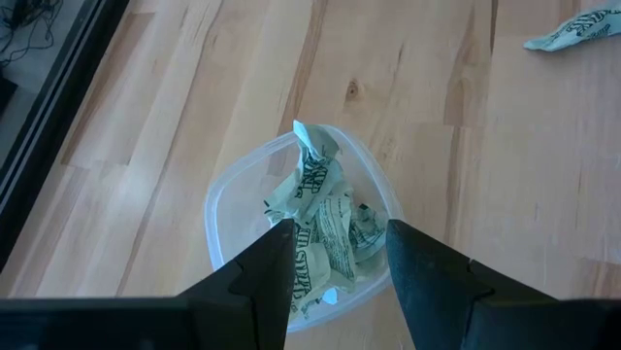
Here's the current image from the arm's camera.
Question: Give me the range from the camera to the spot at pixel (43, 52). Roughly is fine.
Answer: 1.97 meters

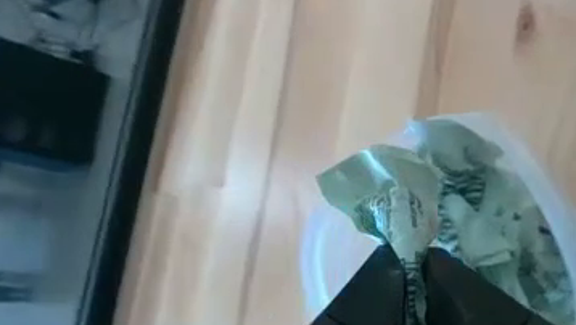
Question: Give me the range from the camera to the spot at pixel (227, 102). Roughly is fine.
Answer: 0.34 meters

